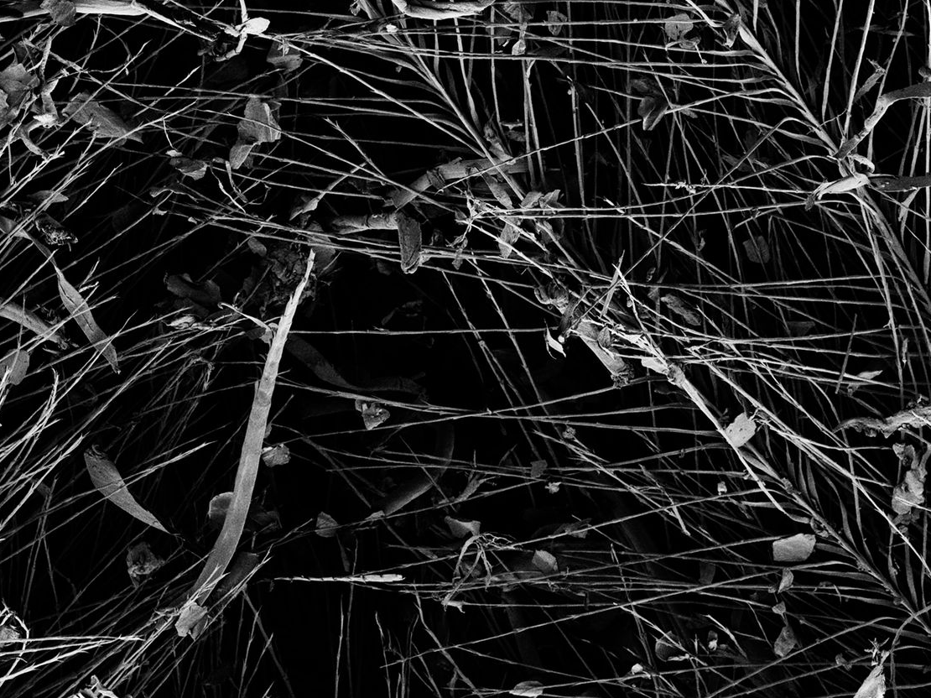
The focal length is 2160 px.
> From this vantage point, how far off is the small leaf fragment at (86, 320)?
30.4 in.
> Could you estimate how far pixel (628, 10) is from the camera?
30.0 in.
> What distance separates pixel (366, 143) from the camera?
30.5 in.
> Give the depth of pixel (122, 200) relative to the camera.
31.4 in.
